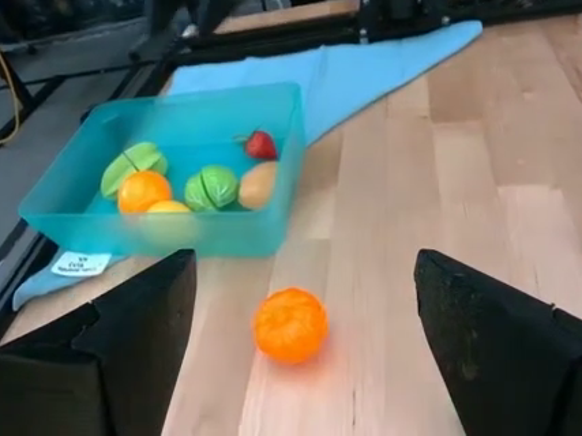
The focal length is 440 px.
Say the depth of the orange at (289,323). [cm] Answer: approx. 28.9 centimetres
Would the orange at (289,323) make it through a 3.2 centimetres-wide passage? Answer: no
